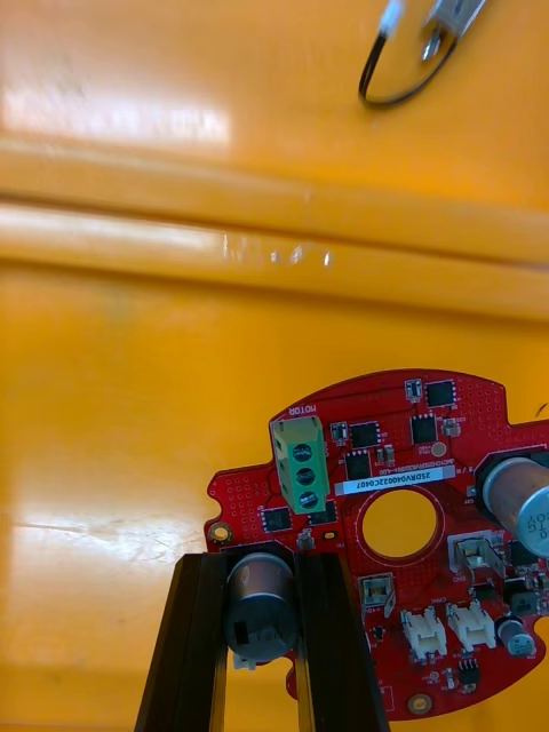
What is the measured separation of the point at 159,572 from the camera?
0.23 metres

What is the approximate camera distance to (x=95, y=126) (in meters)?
0.18

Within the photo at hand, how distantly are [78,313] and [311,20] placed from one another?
0.15m

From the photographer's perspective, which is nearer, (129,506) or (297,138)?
(297,138)

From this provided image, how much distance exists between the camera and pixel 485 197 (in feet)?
0.63

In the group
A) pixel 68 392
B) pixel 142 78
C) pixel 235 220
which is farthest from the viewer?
pixel 68 392

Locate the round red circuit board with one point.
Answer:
(388, 480)

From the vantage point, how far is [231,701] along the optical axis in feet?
0.84

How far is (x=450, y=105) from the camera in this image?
0.18m

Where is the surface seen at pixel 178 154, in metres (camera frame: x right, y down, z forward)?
(-0.034, -0.081, 0.182)

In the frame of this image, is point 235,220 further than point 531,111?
No

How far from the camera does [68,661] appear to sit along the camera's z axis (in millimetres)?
244

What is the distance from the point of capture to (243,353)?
0.669ft

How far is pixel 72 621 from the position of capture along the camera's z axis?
0.24m

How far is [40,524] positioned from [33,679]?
0.10m

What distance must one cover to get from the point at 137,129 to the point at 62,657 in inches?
10.63

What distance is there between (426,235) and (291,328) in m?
0.08

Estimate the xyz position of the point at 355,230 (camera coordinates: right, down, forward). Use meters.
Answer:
(0.026, -0.036, 0.130)
